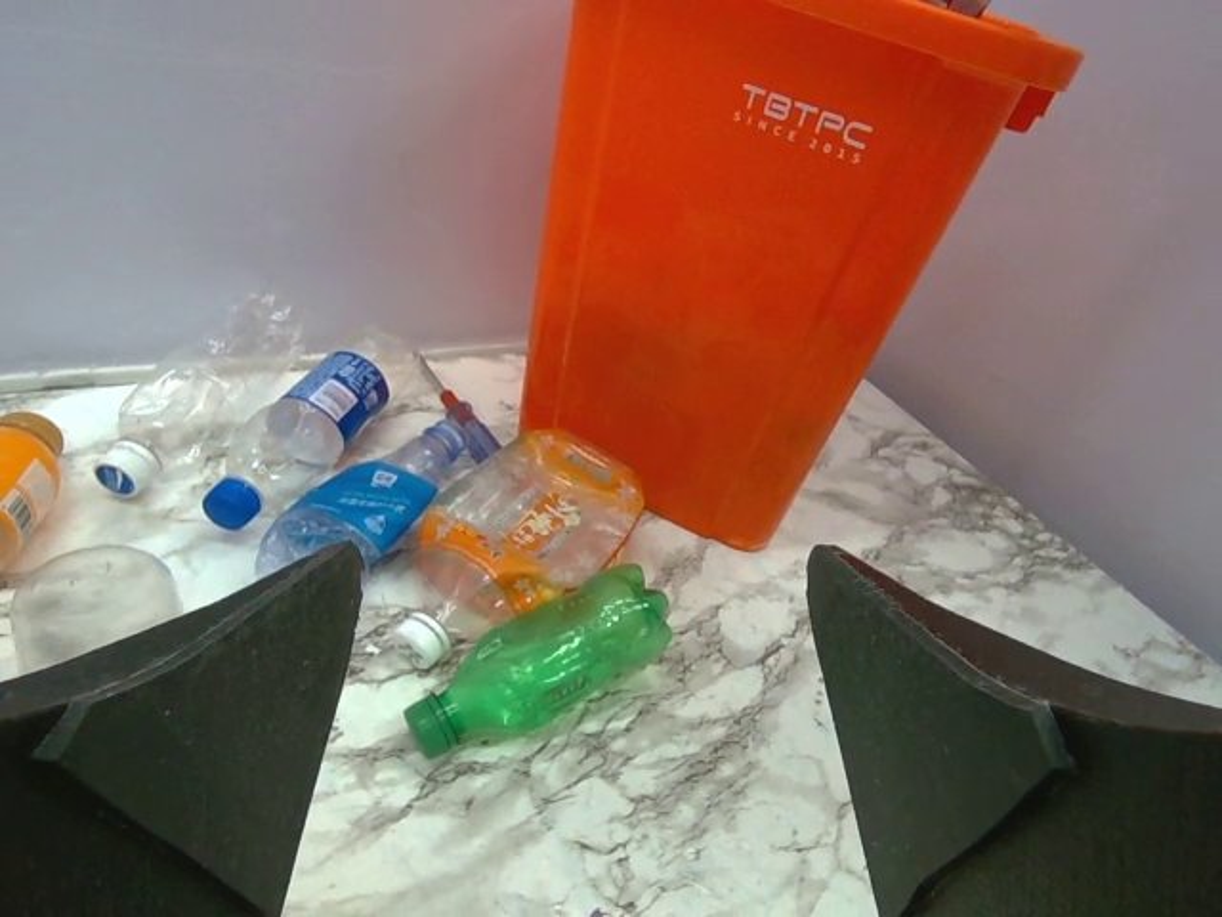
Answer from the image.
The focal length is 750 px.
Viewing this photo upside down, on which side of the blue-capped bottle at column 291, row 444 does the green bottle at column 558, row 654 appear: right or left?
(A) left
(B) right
(A) left
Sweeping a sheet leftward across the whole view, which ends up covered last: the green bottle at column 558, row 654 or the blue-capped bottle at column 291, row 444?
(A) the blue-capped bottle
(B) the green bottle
(A) the blue-capped bottle
